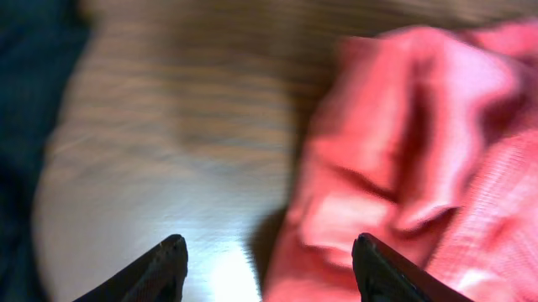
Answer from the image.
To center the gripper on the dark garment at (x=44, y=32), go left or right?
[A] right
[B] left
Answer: B
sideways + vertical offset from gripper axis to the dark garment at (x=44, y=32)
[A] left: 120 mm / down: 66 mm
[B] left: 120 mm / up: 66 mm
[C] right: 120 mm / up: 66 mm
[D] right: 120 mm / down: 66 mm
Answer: B
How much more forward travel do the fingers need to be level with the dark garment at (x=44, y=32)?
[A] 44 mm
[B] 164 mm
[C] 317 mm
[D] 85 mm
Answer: D
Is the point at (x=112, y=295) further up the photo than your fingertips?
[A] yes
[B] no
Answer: B
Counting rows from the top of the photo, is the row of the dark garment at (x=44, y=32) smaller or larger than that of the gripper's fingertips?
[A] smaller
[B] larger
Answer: A
